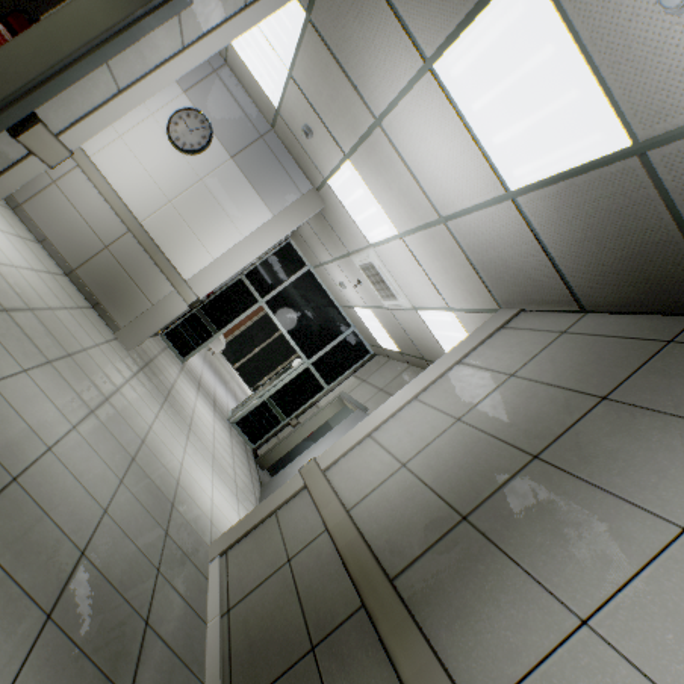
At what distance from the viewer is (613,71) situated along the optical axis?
2221mm

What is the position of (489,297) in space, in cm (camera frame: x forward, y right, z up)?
(456, 133, 41)

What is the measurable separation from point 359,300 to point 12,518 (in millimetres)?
6907

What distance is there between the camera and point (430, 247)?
15.9ft

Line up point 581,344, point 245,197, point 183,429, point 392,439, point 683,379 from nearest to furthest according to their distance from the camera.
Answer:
point 683,379, point 581,344, point 392,439, point 183,429, point 245,197

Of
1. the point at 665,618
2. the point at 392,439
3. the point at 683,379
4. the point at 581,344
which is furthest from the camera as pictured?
the point at 392,439

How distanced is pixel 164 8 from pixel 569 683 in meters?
3.35

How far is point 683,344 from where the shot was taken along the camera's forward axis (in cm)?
267

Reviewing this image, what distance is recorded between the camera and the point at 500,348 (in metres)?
3.92

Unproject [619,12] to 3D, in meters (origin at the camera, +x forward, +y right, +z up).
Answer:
(2.04, 1.11, 1.33)

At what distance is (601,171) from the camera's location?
263 centimetres

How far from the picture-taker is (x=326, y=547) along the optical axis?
3034mm

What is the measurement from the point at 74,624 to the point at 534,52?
11.1 feet

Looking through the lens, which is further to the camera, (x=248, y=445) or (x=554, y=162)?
(x=248, y=445)

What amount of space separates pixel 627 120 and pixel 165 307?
5330 millimetres

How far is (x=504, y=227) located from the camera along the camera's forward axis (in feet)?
12.0

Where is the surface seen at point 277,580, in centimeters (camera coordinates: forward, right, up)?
(304, -42, -149)

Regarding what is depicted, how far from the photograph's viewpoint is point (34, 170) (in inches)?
116

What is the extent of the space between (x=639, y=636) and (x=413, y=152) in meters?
3.41

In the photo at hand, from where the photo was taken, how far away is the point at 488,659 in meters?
1.82

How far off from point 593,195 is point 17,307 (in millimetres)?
4146

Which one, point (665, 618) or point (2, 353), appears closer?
point (665, 618)
